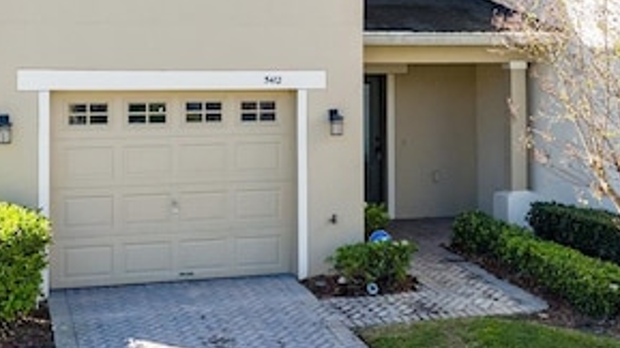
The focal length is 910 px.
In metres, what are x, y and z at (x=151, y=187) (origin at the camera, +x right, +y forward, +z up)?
(-1.93, 11.02, -0.16)

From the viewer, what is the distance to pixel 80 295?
10.6 meters

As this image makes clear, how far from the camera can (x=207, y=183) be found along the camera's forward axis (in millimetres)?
11246

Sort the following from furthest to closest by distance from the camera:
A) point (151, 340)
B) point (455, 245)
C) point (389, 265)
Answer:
point (455, 245), point (389, 265), point (151, 340)

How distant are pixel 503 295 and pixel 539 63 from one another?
395 cm

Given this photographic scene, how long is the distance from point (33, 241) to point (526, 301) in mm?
5483

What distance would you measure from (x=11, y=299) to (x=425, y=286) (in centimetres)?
483

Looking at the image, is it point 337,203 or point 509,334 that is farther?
point 337,203

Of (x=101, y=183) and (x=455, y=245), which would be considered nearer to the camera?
(x=101, y=183)

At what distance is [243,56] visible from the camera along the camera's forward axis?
1093cm

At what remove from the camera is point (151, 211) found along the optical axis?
11.1 meters

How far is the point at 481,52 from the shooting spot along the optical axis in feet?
42.0

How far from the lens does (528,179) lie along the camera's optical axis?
1376 cm

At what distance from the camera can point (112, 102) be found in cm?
1076

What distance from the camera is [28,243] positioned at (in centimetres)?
893

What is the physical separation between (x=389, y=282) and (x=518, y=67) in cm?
415

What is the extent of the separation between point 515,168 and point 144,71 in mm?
5991

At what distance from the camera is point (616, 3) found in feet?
29.3

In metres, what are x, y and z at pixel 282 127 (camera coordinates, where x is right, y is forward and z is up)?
(-0.35, 11.41, 0.59)

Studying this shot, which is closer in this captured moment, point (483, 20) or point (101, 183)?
point (101, 183)

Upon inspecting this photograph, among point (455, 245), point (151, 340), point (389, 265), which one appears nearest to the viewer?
point (151, 340)

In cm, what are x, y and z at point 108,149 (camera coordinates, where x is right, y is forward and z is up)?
(-241, 1082, 30)

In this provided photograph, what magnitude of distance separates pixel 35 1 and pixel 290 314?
14.8ft
